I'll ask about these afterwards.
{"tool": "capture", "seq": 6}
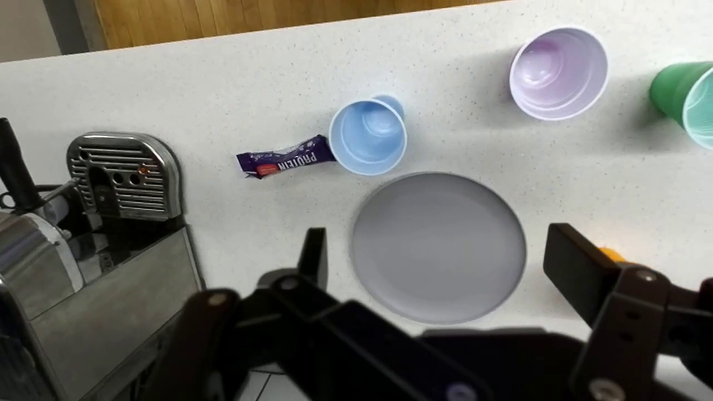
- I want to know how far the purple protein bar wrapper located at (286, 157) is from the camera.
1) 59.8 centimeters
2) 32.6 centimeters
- 1
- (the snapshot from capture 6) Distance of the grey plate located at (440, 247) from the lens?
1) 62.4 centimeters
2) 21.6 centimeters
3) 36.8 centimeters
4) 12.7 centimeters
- 1
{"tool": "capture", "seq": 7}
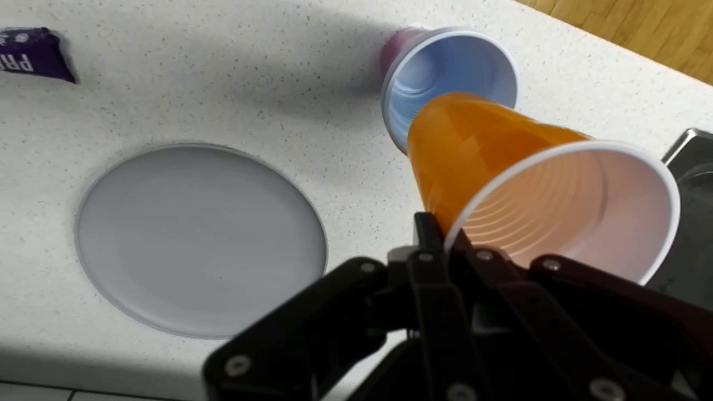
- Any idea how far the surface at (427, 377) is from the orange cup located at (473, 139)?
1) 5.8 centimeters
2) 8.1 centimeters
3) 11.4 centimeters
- 3
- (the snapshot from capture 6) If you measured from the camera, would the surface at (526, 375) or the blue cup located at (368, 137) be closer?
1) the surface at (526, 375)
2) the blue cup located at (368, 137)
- 1
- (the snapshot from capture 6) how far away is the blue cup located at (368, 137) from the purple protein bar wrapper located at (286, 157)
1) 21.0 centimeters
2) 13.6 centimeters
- 2
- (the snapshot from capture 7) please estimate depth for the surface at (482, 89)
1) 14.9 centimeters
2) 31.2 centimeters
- 2
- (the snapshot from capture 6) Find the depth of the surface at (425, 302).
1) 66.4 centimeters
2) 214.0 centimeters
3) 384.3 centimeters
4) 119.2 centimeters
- 1
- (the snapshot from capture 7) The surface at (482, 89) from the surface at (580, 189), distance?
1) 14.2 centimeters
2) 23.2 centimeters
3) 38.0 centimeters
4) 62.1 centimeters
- 1
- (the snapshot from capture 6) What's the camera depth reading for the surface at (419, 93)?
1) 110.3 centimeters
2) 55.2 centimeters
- 2
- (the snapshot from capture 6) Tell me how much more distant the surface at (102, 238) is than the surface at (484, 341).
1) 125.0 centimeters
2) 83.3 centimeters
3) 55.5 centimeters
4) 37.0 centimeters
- 3
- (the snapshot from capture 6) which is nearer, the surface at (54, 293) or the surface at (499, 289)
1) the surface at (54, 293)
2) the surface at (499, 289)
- 1
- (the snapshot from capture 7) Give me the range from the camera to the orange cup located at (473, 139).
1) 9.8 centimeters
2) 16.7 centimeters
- 2
